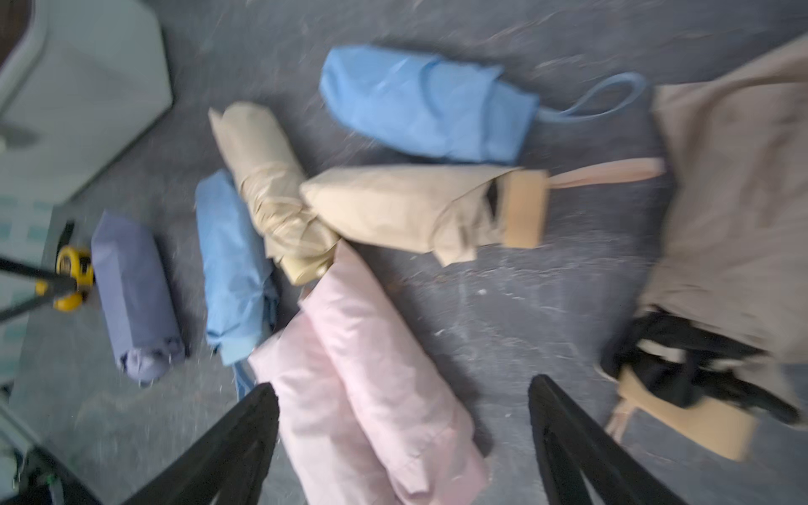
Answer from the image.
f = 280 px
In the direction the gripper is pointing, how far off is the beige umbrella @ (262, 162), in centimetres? The beige umbrella @ (262, 162) is 20.5 centimetres ahead.
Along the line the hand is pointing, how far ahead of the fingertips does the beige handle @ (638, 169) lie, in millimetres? 122 millimetres from the fingertips.
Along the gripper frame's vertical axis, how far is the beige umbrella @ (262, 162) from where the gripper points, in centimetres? It's 3.4 centimetres up.
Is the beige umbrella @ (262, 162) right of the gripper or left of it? Left, I think.
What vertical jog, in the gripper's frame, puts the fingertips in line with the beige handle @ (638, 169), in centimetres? Go 4.7 centimetres up.
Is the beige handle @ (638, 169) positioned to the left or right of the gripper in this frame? Right, no doubt.
